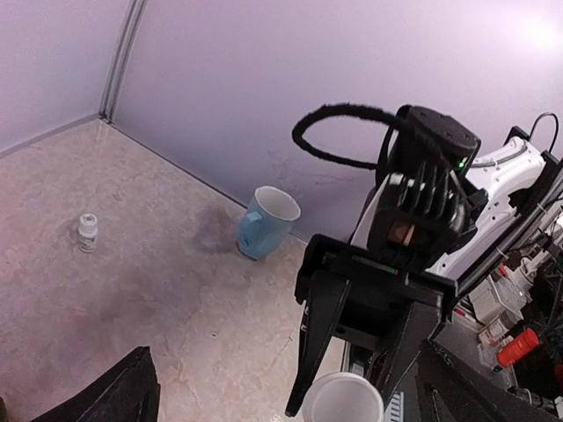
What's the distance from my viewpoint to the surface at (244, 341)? The surface at (244, 341) sits about 40.7cm away.
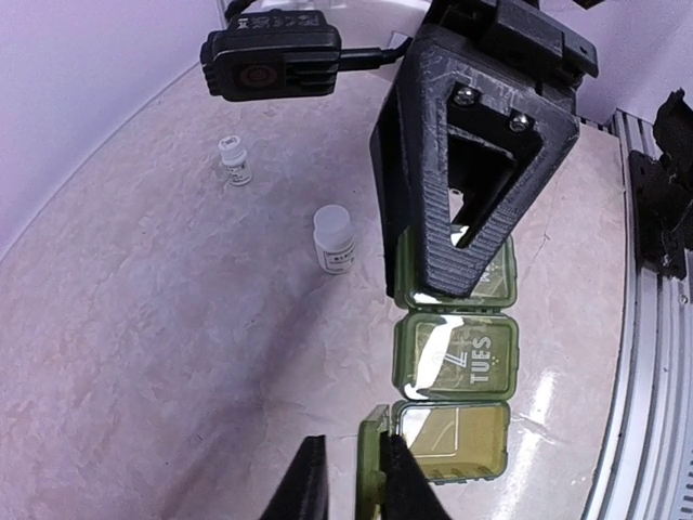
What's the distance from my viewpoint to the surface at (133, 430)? The surface at (133, 430) sits about 26.5cm away.
